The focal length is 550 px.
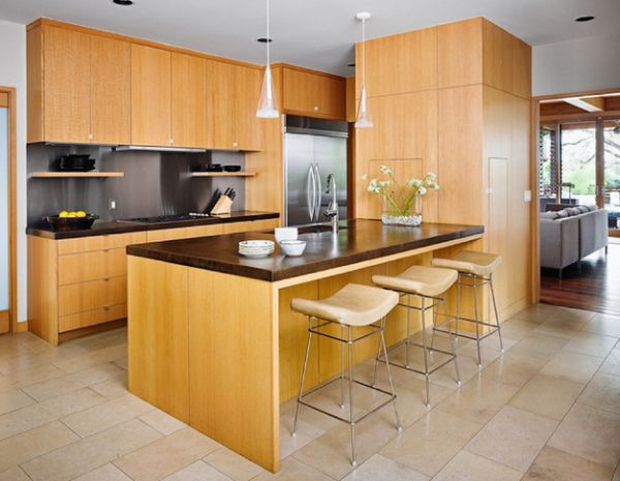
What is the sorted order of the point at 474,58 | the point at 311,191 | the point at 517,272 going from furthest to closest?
the point at 311,191
the point at 517,272
the point at 474,58

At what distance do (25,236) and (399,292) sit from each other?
3162 mm

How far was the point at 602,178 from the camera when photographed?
10992 millimetres

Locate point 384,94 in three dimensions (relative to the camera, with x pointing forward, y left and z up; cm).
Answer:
(493, -67, 130)

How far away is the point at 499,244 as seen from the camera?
4.86 metres

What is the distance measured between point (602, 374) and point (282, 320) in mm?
2146

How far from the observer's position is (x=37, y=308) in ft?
14.8

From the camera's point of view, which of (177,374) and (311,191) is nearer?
(177,374)

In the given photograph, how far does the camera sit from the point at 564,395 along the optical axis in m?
3.26

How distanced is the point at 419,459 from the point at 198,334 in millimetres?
1211

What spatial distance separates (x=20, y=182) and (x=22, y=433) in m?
2.47

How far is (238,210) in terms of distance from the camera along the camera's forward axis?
6.41 meters

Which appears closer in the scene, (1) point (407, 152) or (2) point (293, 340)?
(2) point (293, 340)

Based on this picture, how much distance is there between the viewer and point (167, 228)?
4914mm

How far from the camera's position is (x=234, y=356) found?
262 centimetres

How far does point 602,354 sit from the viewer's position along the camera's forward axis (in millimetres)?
3982

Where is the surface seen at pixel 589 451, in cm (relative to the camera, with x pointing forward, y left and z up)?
(260, -131, -99)

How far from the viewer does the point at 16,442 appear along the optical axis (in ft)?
8.97

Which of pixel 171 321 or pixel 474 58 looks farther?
pixel 474 58

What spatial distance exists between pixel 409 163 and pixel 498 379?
6.78 ft

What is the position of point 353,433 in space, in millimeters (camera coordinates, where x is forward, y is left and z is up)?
(2701, -214, -941)

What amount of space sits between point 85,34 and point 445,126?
3.09 metres

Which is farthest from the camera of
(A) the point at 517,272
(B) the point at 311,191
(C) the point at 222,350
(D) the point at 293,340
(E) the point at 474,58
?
(B) the point at 311,191
